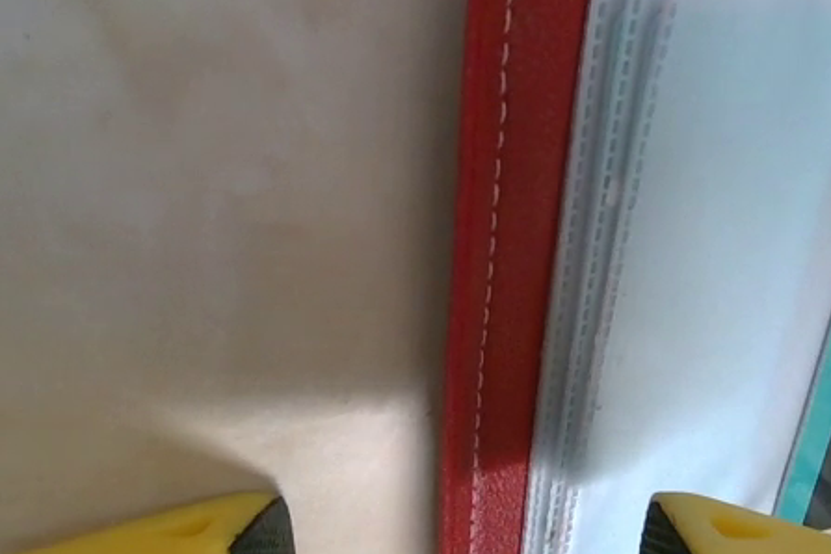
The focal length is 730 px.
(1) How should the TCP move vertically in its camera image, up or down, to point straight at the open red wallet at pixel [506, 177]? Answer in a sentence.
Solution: Nudge it up.
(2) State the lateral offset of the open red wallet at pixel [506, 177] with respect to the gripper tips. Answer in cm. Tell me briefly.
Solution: Estimate: 0.4cm right.
